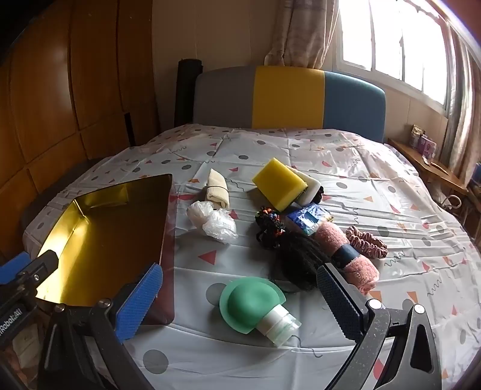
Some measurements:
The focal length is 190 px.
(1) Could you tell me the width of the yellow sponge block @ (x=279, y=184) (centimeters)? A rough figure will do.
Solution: 7 cm.
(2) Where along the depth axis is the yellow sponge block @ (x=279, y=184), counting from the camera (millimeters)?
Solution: 328 mm.
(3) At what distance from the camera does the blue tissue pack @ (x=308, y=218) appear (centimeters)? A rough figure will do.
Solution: 28 cm.
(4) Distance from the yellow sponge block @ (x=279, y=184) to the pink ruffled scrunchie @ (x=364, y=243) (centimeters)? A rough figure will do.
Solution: 18 cm.
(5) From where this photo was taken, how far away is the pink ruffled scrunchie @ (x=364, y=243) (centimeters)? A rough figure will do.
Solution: 25 cm.
